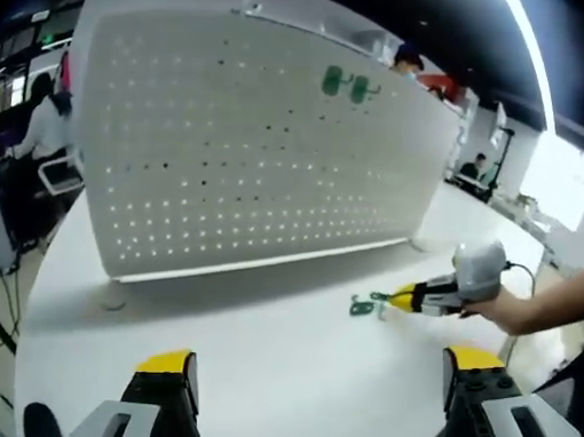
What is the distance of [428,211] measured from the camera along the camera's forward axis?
0.91 m

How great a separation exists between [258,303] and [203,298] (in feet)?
0.27

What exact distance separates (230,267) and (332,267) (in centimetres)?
19.2

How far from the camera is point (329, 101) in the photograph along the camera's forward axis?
0.32 m

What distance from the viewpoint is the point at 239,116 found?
28.1 cm

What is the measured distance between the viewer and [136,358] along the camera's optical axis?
0.21 meters

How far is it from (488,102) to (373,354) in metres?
5.83

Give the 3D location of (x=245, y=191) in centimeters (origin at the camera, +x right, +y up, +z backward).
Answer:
(-6.6, 3.8, -34.0)

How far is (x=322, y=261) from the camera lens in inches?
18.34

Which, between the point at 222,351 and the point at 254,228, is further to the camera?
the point at 254,228

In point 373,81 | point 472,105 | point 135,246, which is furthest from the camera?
point 472,105

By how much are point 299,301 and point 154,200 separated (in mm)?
258

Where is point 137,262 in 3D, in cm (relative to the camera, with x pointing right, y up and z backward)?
(-23.5, -6.0, -31.0)

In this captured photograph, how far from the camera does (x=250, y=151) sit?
0.31 metres

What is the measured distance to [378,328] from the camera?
1.085 ft

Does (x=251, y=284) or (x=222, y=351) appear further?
(x=251, y=284)

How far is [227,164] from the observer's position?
307mm

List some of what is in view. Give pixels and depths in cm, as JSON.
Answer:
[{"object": "green hook", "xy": [362, 306], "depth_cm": 35.1}, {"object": "white perforated mounting plate", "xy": [255, 143], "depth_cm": 31.0}, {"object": "white table", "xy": [291, 359], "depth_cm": 26.7}]
